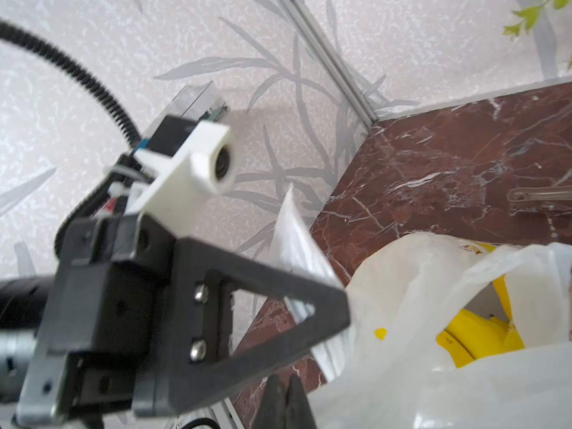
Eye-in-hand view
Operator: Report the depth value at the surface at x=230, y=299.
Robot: Roughly 0.147 m
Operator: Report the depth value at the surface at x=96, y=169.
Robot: Roughly 0.535 m
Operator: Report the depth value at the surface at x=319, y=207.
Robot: Roughly 0.797 m
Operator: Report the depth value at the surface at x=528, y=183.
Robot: Roughly 0.409 m
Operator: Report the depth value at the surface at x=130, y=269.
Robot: Roughly 0.106 m
